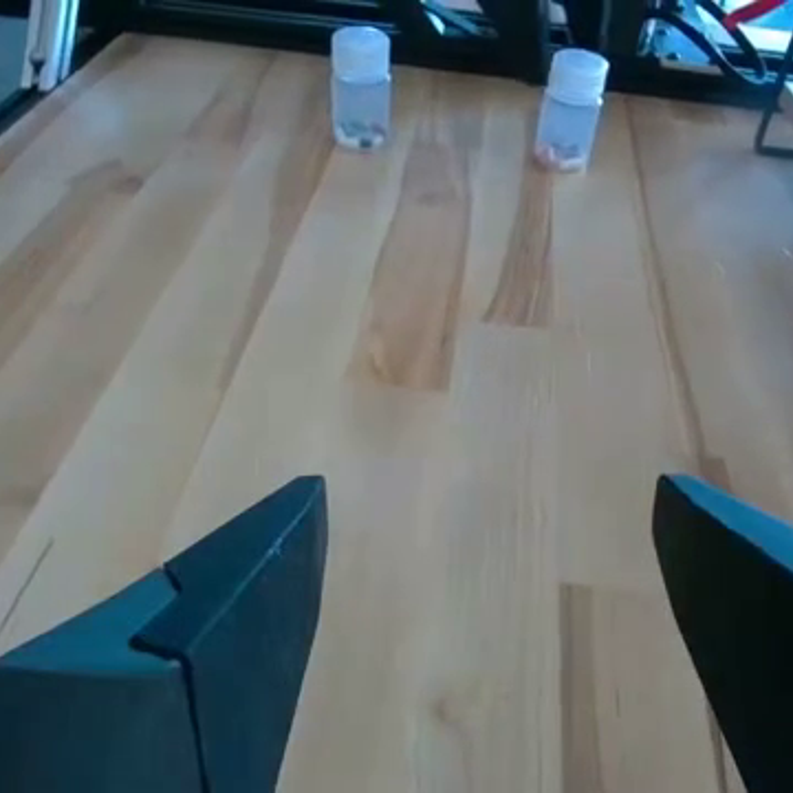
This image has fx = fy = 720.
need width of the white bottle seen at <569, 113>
Roughly 3.3 cm
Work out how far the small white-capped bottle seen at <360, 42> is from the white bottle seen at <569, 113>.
Roughly 12.3 cm
